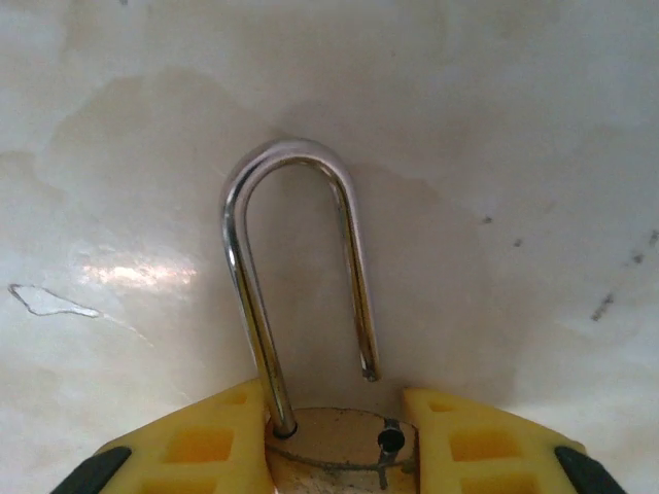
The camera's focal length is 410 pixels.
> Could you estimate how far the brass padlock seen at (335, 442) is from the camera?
74 millimetres
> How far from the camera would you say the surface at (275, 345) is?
86 millimetres
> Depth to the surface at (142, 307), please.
82 millimetres
